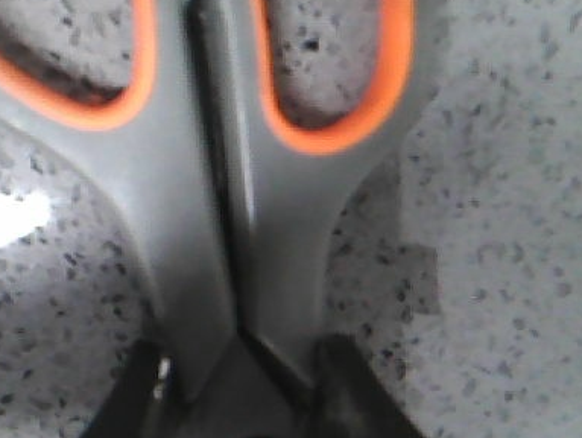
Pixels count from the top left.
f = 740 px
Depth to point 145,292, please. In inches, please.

4 in.

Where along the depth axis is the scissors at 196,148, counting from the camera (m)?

Close to 0.11 m.

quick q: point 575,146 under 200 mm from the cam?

Yes.

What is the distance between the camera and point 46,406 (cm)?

Estimated at 12 cm.

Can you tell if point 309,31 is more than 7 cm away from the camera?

Yes.

